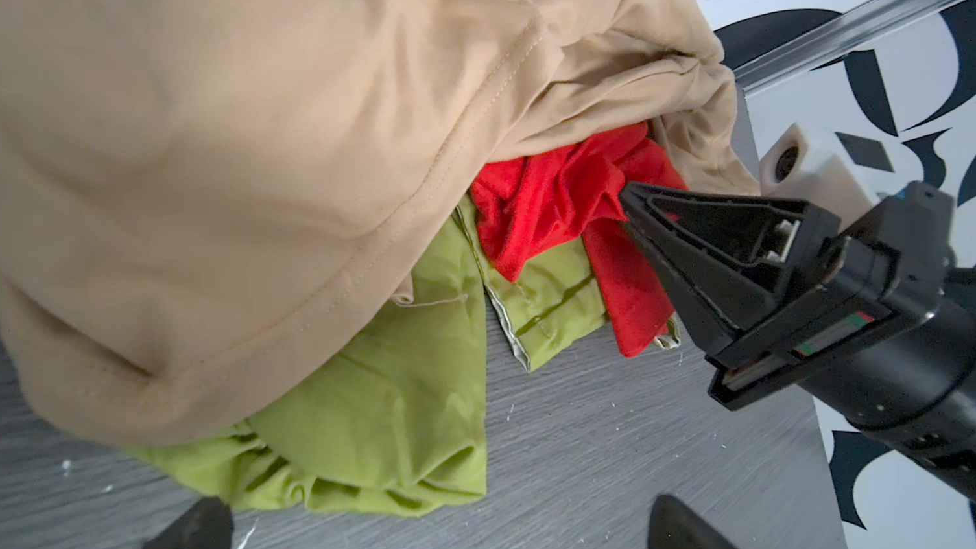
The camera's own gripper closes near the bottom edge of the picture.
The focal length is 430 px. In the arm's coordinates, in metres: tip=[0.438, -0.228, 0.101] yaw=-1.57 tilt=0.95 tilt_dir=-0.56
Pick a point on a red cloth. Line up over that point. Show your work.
Red cloth: at (548, 207)
Spot straight below the gripper: (315, 493)
Error right in the picture ~ 0.100 m
Error up in the picture ~ 0.113 m
Picture right, in the arm's axes = (cos(yaw), sin(yaw)) = (cos(-1.57), sin(-1.57)) = (0.001, -1.000)
Picture up, in the arm's axes = (-sin(yaw), cos(yaw)) = (1.000, 0.001)
Move = error right * picture right + error up * picture up = 0.100 * (0.001, -1.000) + 0.113 * (1.000, 0.001) = (0.113, -0.100) m
Target = tip + move = (0.438, -0.228) + (0.113, -0.100) = (0.551, -0.328) m
Distance to move = sqrt(0.113**2 + (-0.100)**2) = 0.151 m
Lined up before moving (within 0.02 m)? 0.151 >= 0.02, so no
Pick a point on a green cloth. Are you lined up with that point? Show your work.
Green cloth: at (386, 430)
Spot straight below the gripper: (315, 493)
Error right in the picture ~ 0.013 m
Error up in the picture ~ 0.018 m
Picture right, in the arm's axes = (cos(yaw), sin(yaw)) = (cos(-1.57), sin(-1.57)) = (0.001, -1.000)
Picture up, in the arm's axes = (-sin(yaw), cos(yaw)) = (1.000, 0.001)
Move = error right * picture right + error up * picture up = 0.013 * (0.001, -1.000) + 0.018 * (1.000, 0.001) = (0.018, -0.013) m
Target = tip + move = (0.438, -0.228) + (0.018, -0.013) = (0.456, -0.241) m
Distance to move = sqrt(0.018**2 + (-0.013)**2) = 0.022 m
Lined up (within 0.02 m)? 0.022 >= 0.02, so no
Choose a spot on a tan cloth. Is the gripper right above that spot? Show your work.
Tan cloth: at (233, 139)
Spot straight below the gripper: (315, 493)
Error right in the picture ~ -0.044 m
Error up in the picture ~ 0.088 m
Picture right, in the arm's axes = (cos(yaw), sin(yaw)) = (cos(-1.57), sin(-1.57)) = (0.001, -1.000)
Picture up, in the arm's axes = (-sin(yaw), cos(yaw)) = (1.000, 0.001)
Move = error right * picture right + error up * picture up = -0.044 * (0.001, -1.000) + 0.088 * (1.000, 0.001) = (0.088, 0.044) m
Target = tip + move = (0.438, -0.228) + (0.088, 0.044) = (0.526, -0.184) m
Distance to move = sqrt(0.088**2 + 0.044**2) = 0.098 m
Lined up (within 0.02 m)? 0.098 >= 0.02, so no
